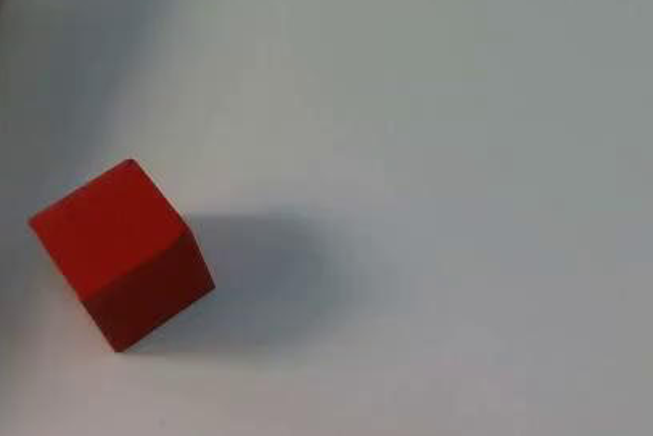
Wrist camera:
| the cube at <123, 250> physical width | 49 mm |
